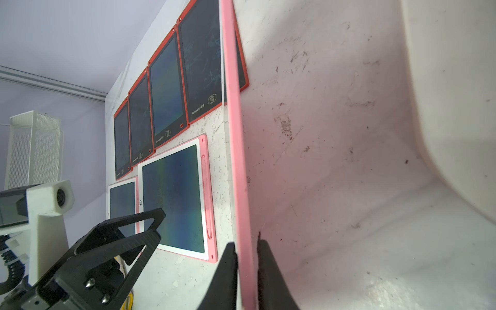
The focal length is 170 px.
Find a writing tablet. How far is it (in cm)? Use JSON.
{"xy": [121, 116], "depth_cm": 57.6}
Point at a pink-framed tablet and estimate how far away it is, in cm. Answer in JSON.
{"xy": [123, 191], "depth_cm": 53.8}
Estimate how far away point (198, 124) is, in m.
0.314
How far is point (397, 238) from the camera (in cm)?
13.8
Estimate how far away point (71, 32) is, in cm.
48.5
